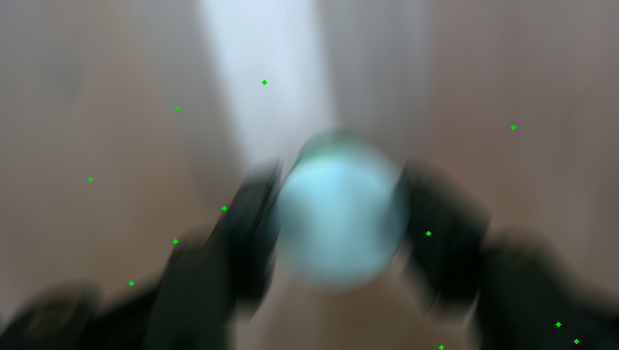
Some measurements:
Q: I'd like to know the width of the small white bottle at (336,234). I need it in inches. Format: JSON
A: {"estimate_in": 1.5}
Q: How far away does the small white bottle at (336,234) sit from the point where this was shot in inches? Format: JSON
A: {"estimate_in": 3.5}
